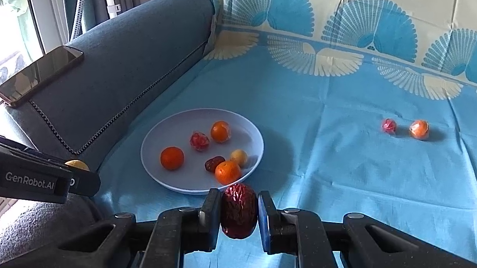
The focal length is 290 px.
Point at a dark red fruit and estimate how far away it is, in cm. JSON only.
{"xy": [239, 200], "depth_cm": 12.6}
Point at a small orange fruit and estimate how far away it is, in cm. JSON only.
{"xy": [219, 130], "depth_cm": 48.6}
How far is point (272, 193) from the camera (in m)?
0.42
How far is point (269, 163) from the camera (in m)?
0.47
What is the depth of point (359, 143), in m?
0.49
